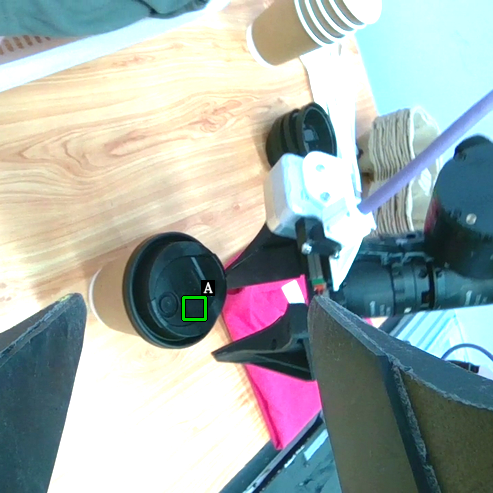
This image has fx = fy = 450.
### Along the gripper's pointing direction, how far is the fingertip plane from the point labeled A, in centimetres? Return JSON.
{"result_cm": 10}

